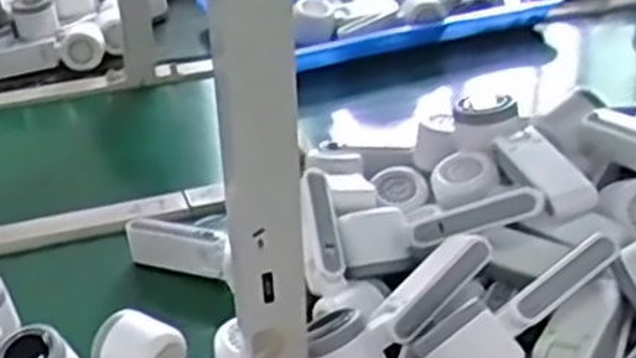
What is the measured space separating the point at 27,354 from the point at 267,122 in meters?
0.283

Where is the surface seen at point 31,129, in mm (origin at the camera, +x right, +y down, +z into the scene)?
(-429, -74, 1331)

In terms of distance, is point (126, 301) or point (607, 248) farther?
point (126, 301)

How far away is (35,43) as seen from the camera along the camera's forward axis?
48.22 inches

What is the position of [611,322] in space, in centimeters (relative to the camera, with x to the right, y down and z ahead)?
(21.0, 10.3, 67.0)

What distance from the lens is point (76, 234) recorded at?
880mm

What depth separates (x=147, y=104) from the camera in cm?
124.9

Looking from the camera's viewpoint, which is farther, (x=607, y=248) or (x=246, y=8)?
(x=607, y=248)

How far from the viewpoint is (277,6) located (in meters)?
0.481

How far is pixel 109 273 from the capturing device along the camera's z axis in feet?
2.897

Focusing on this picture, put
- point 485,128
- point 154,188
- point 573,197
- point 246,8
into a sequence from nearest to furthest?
point 246,8
point 573,197
point 485,128
point 154,188

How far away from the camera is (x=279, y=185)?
1.758 ft

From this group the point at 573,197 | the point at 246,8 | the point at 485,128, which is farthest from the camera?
the point at 485,128

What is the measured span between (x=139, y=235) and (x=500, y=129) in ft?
1.111

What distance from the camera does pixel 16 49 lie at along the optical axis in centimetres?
121.3

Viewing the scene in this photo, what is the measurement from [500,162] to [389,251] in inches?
5.04

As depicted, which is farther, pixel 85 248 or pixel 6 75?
pixel 6 75

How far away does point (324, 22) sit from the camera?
1256mm

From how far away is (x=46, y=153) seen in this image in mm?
1348

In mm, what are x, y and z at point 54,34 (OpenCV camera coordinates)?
(-364, -200, 1236)

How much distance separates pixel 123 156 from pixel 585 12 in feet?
2.260

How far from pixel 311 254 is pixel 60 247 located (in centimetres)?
31.1

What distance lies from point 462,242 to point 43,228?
46.8cm
